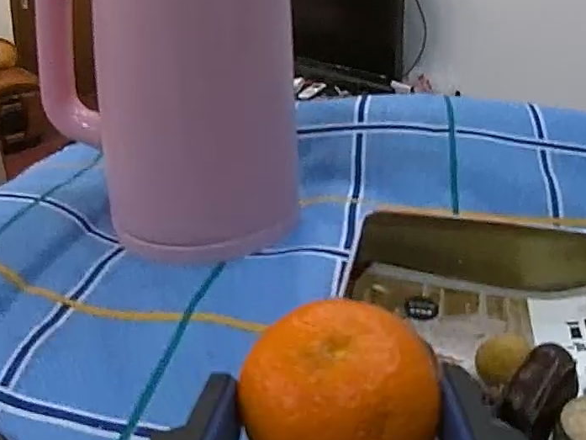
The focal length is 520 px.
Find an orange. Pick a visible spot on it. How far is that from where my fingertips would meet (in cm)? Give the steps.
Where the fingertips would meet: pixel (337, 390), depth ≈ 13.1 cm
Orange: pixel (340, 396), depth ≈ 10.1 cm
Ahead = object depth - fingertip depth = 10.1 - 13.1 = -3.0 cm
Right of the fingertips ≈ 0.1 cm
Down from the fingertips ≈ -0.7 cm
Distance = √(ahead² + right² + down²) = √((-3.0)² + 0.1² + (-0.7)²) = 3.1 cm
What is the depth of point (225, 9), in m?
0.25
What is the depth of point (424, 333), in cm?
26.1
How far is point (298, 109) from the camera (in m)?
0.45
